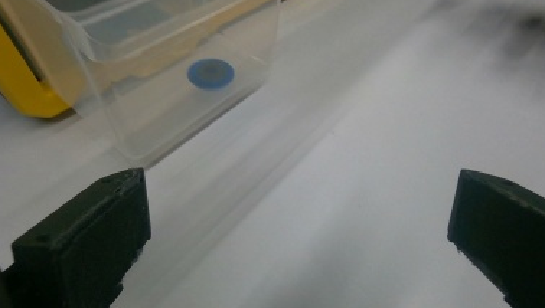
Is the surface at (x=426, y=98) nearer to the point the photo was taken from than the surface at (x=247, y=229)?
Answer:
Nope.
Is the surface at (x=415, y=3) nearer to the point the photo was taken from than the surface at (x=9, y=258)?
Answer:
Nope.
Is the surface at (x=355, y=12) nearer to the point the photo was taken from than the surface at (x=205, y=239)?
Answer:
Nope.
Estimate the camera's range to the surface at (x=490, y=36).
Answer:
About 0.312 meters.
